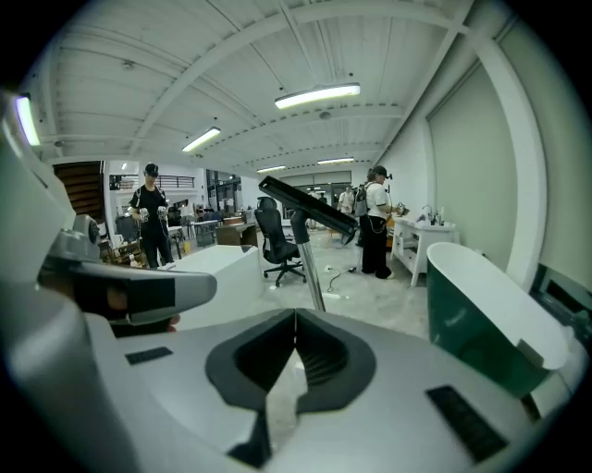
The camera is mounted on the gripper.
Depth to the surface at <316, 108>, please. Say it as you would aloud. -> Two hundred eight centimetres
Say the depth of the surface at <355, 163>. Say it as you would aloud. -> Four hundred twenty-five centimetres
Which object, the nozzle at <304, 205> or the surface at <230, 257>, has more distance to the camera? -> The surface at <230, 257>
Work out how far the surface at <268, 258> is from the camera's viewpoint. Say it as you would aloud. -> One hundred seventy-eight centimetres
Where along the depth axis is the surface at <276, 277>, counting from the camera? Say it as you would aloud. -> Two hundred centimetres
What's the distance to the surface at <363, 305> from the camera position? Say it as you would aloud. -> One hundred twenty-nine centimetres
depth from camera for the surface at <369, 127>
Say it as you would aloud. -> Two hundred sixty-nine centimetres
